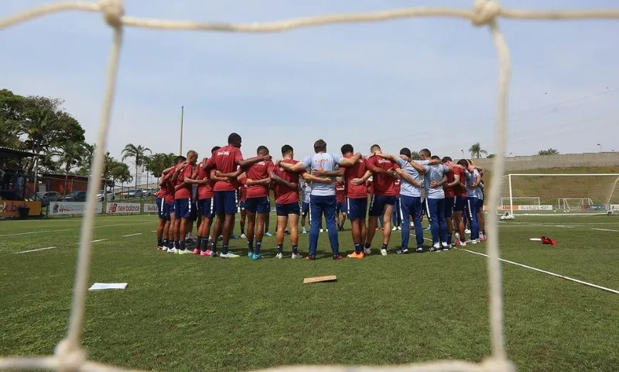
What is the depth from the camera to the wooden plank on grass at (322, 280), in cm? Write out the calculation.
Edges: (303, 281), (337, 277)
Real size parallel to the image plane: about 37.8 cm
Size in the image = sqrt((337 - 303)^2 + (281 - 277)^2) = 34 px
Focal length: about 380 px
Distance = focal length * real size / size in the image = 380 * 37.8 / 34 = 422.5 cm
